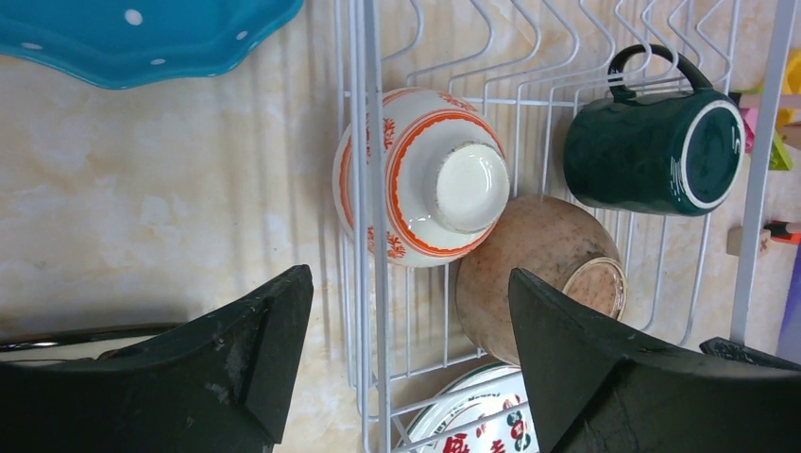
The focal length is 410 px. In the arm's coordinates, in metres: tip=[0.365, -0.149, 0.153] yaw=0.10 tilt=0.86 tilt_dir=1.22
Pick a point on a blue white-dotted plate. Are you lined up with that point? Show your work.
Blue white-dotted plate: at (121, 42)
Going straight down, the gripper lands at: (314, 233)
Offset right in the picture: about -0.098 m
Offset up in the picture: about 0.102 m
Picture right, in the arm's axes = (cos(yaw), sin(yaw)) = (cos(0.10), sin(0.10)) = (0.995, 0.100)
Picture up, in the arm's axes = (-sin(yaw), cos(yaw)) = (-0.100, 0.995)
Move = offset right * picture right + offset up * picture up = -0.098 * (0.995, 0.100) + 0.102 * (-0.100, 0.995) = (-0.108, 0.092) m
New position = tip + move = (0.365, -0.149) + (-0.108, 0.092) = (0.257, -0.057) m
Distance to move = sqrt((-0.108)^2 + 0.092^2) = 0.142 m
Lined up (within 0.02 m)? 0.142 >= 0.02, so no
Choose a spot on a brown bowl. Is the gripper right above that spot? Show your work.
Brown bowl: at (549, 240)
Going straight down, the gripper lands at: (314, 233)
Offset right in the picture: about 0.130 m
Offset up in the picture: about -0.002 m
Picture right, in the arm's axes = (cos(yaw), sin(yaw)) = (cos(0.10), sin(0.10)) = (0.995, 0.100)
Picture up, in the arm's axes = (-sin(yaw), cos(yaw)) = (-0.100, 0.995)
Move = offset right * picture right + offset up * picture up = 0.130 * (0.995, 0.100) + (-0.002) * (-0.100, 0.995) = (0.130, 0.011) m
New position = tip + move = (0.365, -0.149) + (0.130, 0.011) = (0.495, -0.138) m
Distance to move = sqrt(0.130^2 + 0.011^2) = 0.130 m
Lined up (within 0.02 m)? 0.130 >= 0.02, so no
